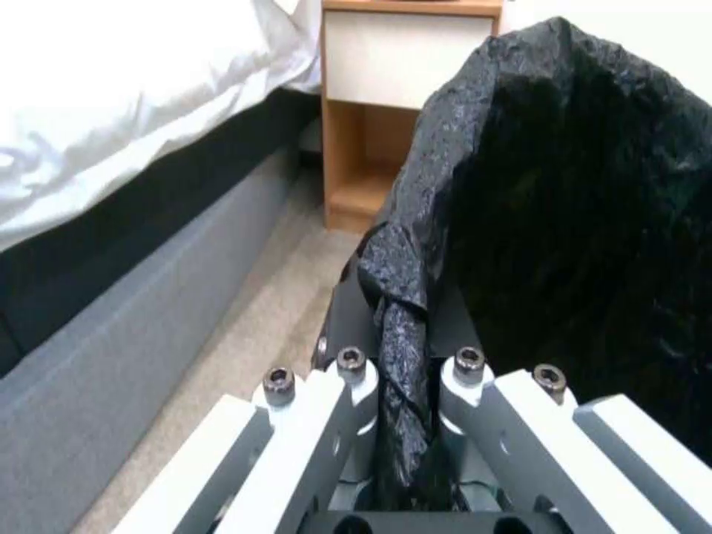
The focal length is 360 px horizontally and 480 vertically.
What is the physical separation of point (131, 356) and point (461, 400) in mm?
585

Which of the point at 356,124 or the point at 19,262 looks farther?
the point at 356,124

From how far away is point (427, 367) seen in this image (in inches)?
3.95

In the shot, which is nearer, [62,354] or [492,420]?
[492,420]

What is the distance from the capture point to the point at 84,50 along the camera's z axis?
39.1 centimetres

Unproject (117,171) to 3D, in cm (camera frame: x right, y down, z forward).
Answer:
(-30.1, -9.3, 45.3)

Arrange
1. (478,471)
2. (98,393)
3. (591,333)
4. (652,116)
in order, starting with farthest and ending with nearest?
(98,393), (591,333), (652,116), (478,471)

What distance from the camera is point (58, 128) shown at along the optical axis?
1.224 feet

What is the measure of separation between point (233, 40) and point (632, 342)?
60.9 cm

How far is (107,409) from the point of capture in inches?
20.13

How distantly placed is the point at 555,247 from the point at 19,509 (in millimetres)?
590

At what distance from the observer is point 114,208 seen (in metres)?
0.494

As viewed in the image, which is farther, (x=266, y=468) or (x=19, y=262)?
(x=19, y=262)

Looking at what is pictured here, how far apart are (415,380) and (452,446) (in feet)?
0.056

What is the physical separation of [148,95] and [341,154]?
622mm

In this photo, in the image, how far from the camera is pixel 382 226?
115 millimetres

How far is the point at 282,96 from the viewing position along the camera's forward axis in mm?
878

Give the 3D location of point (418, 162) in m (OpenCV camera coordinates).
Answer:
(0.020, -0.027, 0.121)

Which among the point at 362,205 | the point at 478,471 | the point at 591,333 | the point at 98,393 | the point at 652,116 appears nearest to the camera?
the point at 478,471

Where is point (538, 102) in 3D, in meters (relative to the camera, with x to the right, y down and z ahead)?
(0.069, -0.048, 0.138)

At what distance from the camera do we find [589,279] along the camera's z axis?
7.82 inches

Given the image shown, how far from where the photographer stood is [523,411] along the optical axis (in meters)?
0.075

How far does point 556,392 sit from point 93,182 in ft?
1.658
